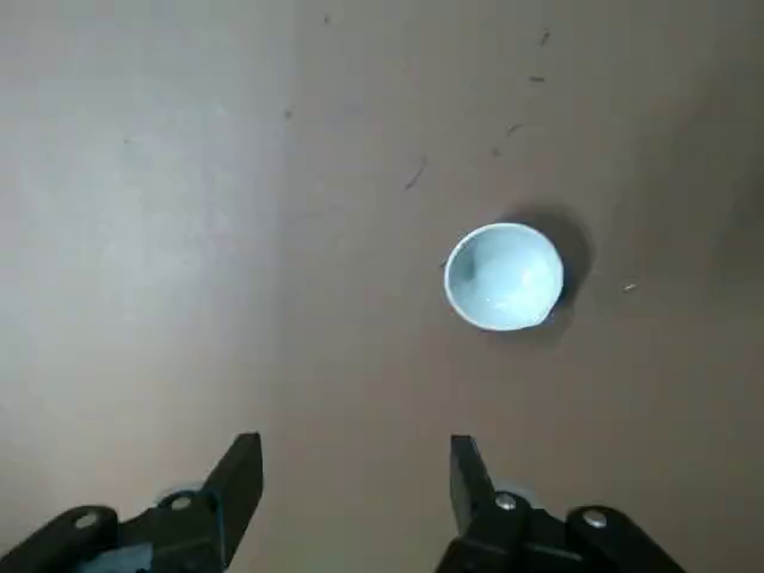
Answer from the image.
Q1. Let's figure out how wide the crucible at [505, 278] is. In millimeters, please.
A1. 67 millimeters

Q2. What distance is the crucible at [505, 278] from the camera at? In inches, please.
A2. 11.1 inches

